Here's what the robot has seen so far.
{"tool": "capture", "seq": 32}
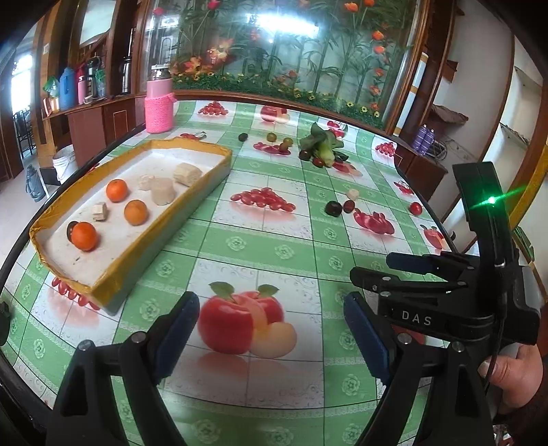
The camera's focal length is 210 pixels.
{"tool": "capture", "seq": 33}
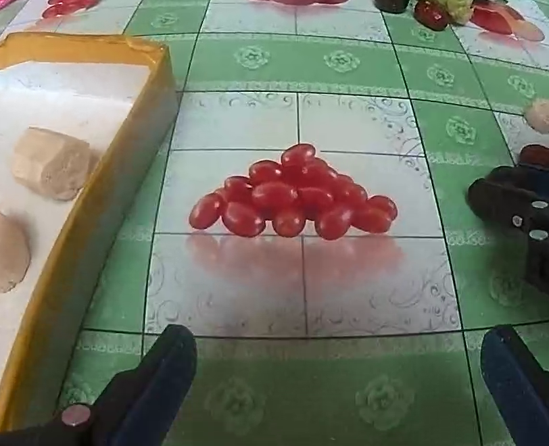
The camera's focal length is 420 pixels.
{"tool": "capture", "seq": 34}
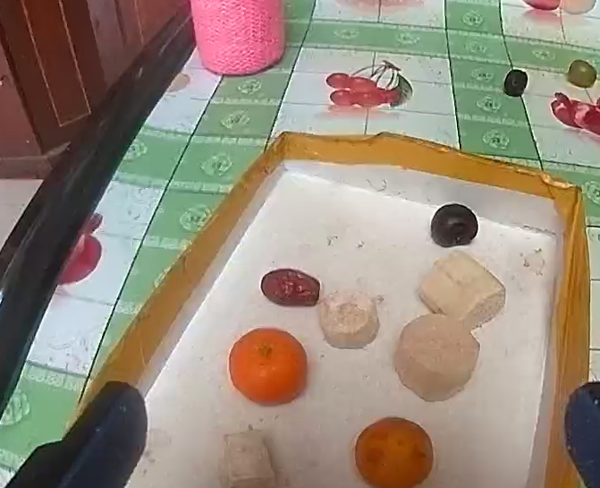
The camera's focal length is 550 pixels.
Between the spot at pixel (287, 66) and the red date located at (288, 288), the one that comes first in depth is the red date located at (288, 288).
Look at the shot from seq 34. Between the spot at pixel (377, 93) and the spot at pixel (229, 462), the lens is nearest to the spot at pixel (229, 462).
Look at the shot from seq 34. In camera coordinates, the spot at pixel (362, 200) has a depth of 34cm.
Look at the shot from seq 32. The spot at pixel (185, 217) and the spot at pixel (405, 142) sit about 169cm from each other.
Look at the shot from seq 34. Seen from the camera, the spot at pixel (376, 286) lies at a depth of 29cm.
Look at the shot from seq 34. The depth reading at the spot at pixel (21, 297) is 29cm.
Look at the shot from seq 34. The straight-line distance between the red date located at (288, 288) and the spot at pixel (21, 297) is 16cm.
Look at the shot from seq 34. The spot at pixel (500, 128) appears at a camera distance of 39cm.
